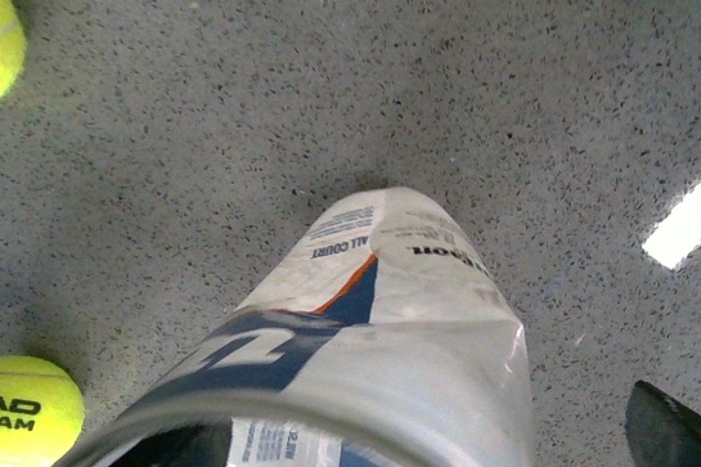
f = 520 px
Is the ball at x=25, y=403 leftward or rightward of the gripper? left
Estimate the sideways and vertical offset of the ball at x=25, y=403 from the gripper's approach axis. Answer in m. 0.185 to the left; 0.105 down
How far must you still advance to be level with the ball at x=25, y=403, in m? 0.116
